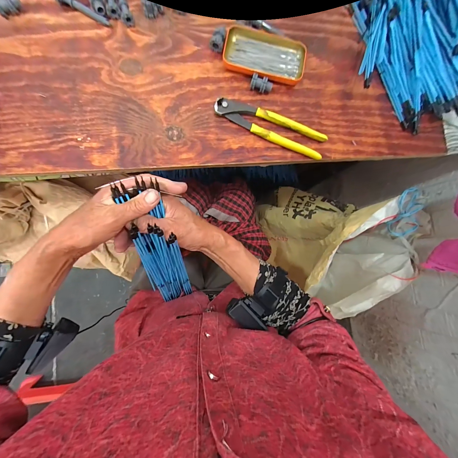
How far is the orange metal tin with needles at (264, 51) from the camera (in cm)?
38.8
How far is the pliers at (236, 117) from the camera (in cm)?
37.8
